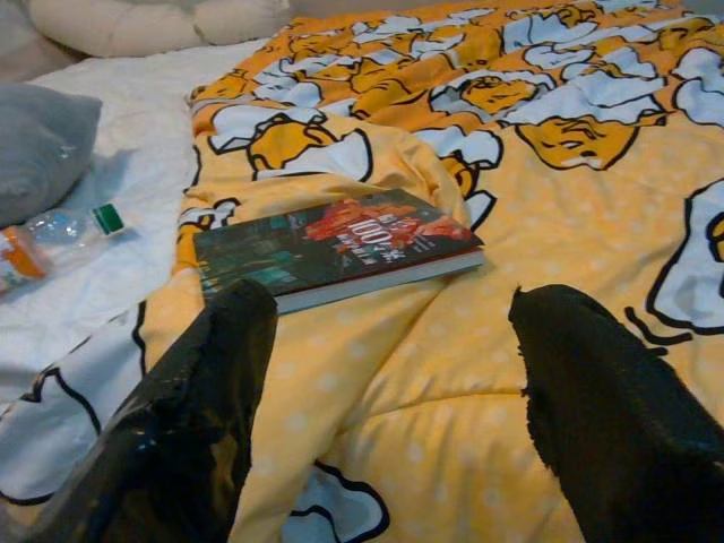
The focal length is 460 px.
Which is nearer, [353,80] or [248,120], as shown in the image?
[248,120]

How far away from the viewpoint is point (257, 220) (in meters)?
0.412

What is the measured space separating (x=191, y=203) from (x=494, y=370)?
0.349m

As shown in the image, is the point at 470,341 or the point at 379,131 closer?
the point at 470,341

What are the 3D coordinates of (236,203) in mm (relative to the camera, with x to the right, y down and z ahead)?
(-119, -65, 451)

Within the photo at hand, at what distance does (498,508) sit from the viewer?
0.247 metres

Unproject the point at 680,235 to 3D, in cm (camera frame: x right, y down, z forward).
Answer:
(23.8, -2.5, 34.4)

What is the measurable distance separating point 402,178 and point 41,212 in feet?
1.351

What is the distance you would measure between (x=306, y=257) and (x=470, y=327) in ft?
0.414

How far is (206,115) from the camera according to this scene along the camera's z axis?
603 mm

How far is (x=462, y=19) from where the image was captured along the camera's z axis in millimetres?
1056

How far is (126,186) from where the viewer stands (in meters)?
0.622

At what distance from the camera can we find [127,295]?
423 millimetres

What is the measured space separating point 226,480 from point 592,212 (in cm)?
38.8

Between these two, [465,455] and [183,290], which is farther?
[183,290]

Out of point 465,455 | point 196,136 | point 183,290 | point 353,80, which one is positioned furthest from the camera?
point 353,80

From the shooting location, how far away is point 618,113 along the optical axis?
0.529 meters

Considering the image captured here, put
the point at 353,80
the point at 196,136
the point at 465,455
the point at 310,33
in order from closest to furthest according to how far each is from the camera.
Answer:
the point at 465,455 < the point at 196,136 < the point at 353,80 < the point at 310,33

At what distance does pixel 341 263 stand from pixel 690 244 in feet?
0.830

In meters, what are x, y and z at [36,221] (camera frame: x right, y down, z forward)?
(-0.358, -0.054, 0.516)

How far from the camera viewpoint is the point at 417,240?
1.140 feet

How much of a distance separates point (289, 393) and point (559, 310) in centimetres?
19.4

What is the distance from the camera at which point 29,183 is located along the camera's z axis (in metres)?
0.475
